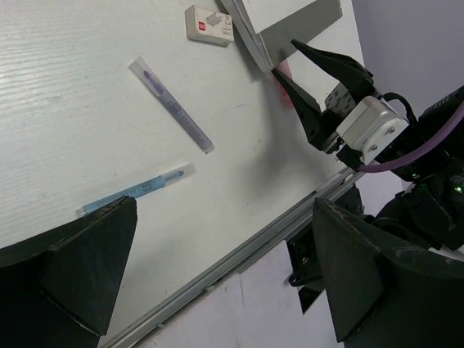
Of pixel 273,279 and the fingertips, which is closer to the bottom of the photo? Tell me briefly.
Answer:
Pixel 273,279 is nearer the bottom of the photo than the fingertips.
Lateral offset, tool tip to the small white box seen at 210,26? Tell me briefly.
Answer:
About 2.2 cm left, I think.
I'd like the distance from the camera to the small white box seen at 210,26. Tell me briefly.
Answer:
Maybe 34.5 cm.
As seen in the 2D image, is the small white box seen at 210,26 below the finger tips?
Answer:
No.
